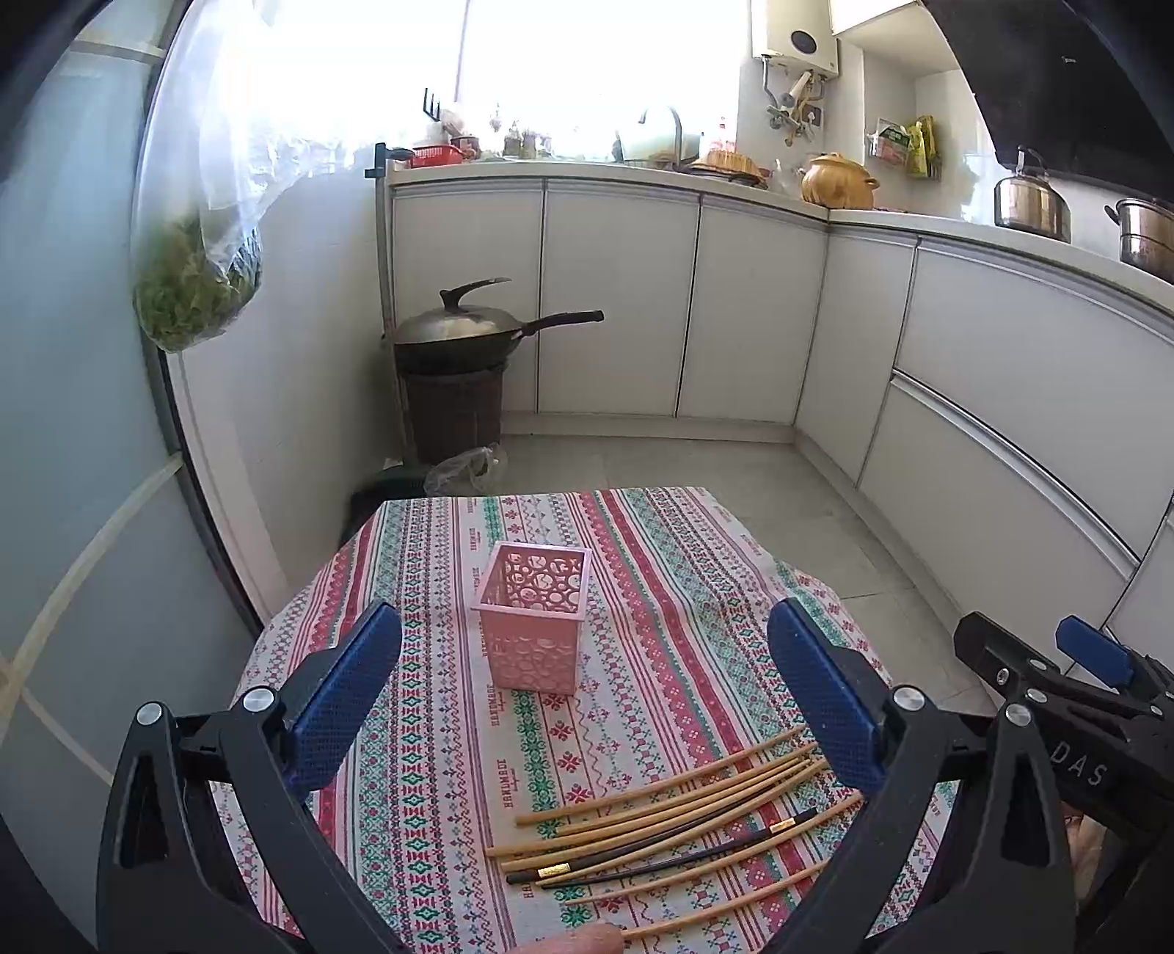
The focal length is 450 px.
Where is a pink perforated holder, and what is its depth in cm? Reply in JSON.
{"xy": [535, 617], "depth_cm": 29.2}
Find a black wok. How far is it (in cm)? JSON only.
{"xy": [469, 331], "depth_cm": 86.8}
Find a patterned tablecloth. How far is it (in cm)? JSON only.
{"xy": [456, 806], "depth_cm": 24.6}
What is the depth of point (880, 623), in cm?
73.7
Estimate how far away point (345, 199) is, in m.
0.705
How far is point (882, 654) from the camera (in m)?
0.668
